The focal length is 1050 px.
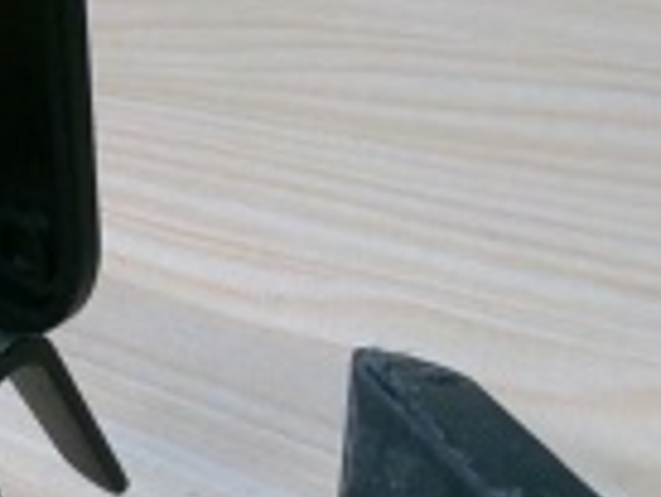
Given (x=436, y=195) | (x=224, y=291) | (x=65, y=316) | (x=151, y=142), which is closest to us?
(x=65, y=316)

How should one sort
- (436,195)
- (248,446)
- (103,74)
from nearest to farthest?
1. (248,446)
2. (436,195)
3. (103,74)

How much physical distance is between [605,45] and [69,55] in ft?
0.803

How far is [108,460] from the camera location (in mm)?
185

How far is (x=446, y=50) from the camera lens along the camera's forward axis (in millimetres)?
335

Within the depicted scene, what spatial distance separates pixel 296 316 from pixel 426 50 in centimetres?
11.5

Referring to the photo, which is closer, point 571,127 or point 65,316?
point 65,316

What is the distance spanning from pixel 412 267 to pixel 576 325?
0.131ft

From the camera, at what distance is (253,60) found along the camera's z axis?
34.4 centimetres

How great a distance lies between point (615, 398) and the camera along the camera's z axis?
231 millimetres

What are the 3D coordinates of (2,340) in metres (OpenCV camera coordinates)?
(-0.046, 0.013, 0.143)

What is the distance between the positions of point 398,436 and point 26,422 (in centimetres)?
16.1

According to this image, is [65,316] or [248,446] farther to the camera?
[248,446]

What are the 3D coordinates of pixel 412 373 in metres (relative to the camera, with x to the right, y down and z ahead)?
(0.007, 0.012, 0.101)

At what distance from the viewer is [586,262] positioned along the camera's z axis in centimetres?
26.1

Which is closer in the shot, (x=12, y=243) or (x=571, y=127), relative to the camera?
(x=12, y=243)

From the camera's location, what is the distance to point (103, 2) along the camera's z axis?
0.385m

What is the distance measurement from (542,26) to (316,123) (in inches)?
2.90

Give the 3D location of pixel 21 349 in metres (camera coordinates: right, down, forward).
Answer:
(-0.045, 0.015, 0.149)

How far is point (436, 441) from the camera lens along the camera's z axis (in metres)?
0.088

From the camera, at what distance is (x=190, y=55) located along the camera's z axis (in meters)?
0.350

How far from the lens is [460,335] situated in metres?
0.247

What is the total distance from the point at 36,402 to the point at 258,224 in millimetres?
123
